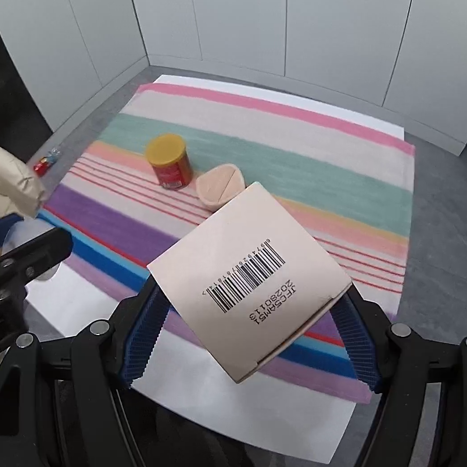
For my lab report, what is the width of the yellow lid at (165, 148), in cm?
5.6 centimeters

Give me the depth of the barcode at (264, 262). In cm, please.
8.5 centimeters

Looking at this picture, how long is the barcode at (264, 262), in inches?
1.0 inches

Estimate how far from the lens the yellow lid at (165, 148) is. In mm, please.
355 millimeters

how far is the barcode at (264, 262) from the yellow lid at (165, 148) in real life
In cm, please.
30.8 centimeters

